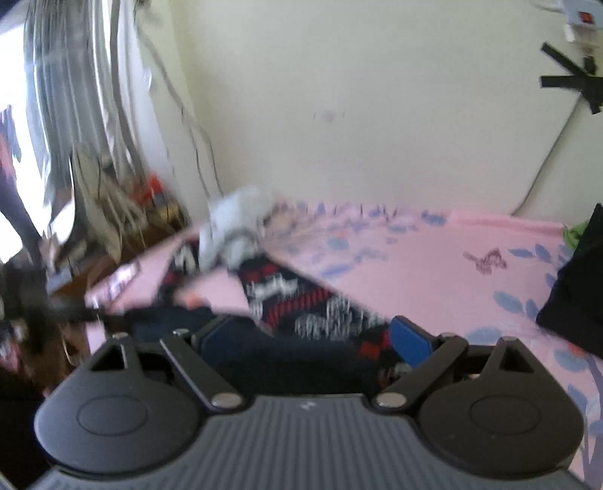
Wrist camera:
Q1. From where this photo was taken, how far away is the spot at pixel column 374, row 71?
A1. 41.4 cm

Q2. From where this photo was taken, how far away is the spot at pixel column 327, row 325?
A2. 29.3 cm

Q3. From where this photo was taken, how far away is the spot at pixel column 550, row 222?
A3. 32.7 cm

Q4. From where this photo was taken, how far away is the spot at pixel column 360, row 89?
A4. 45.3 cm

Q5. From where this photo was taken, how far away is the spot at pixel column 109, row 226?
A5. 74.4 cm

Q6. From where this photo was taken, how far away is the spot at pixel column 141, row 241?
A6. 83.4 cm

